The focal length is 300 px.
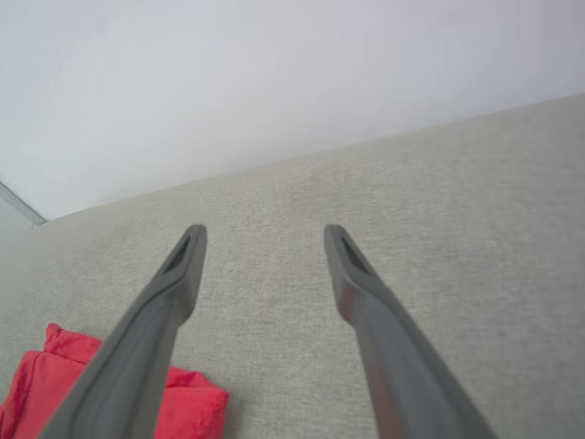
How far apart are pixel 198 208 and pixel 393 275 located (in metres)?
0.268

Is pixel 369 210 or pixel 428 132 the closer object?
pixel 369 210

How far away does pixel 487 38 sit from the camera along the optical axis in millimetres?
462

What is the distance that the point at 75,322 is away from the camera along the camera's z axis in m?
0.301

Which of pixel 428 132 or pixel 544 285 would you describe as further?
pixel 428 132

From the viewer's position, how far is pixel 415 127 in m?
0.571

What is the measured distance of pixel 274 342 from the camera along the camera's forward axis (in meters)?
0.219

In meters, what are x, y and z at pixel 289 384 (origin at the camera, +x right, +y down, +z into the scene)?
(-0.002, 0.109, 0.197)

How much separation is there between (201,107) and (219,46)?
0.406 feet

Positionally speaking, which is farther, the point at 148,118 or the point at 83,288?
the point at 148,118

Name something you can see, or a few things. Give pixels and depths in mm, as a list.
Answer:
- garment (55, 378): 223 mm

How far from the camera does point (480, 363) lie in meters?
0.178

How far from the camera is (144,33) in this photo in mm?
491

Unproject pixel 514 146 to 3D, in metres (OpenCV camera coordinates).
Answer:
(0.211, -0.070, 0.300)

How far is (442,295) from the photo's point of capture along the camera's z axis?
0.692ft

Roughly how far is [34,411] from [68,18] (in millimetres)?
619

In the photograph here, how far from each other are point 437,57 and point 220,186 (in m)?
0.398

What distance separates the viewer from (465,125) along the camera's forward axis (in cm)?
35.8
